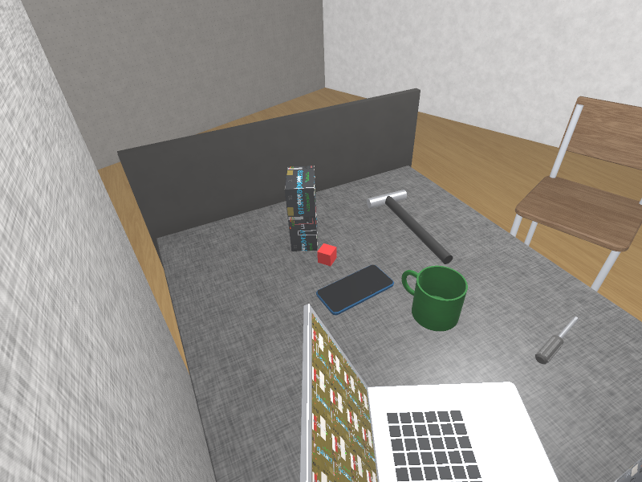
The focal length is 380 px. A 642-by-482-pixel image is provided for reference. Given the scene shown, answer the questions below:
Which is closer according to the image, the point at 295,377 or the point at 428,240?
the point at 295,377

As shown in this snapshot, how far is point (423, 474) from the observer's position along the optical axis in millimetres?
509

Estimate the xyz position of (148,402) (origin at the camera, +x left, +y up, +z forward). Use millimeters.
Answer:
(261, -244, 573)

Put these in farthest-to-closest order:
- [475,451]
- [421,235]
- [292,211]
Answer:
[421,235], [292,211], [475,451]

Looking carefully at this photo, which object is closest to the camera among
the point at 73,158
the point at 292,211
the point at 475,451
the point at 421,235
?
the point at 475,451

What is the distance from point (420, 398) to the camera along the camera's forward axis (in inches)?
23.31

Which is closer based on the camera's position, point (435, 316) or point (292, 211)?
point (435, 316)

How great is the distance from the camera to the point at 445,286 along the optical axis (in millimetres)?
742

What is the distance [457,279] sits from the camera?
2.333 ft

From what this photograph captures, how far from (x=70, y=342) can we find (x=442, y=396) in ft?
1.666

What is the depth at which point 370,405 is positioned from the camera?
1.923ft

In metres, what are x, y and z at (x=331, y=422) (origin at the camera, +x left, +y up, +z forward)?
(-0.011, -0.200, 0.419)

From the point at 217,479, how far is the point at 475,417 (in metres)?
0.381

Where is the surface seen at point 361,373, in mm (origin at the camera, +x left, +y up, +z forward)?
(-68, -224, 642)

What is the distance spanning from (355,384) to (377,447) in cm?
9.0

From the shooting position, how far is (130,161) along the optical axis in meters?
0.831

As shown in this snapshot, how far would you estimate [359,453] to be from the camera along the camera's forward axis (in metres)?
0.468

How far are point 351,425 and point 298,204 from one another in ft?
1.536

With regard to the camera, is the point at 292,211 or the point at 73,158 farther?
the point at 292,211

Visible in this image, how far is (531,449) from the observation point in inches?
20.78

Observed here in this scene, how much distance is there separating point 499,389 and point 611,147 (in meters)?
1.607

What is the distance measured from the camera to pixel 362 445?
0.489 metres

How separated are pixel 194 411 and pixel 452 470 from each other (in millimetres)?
837
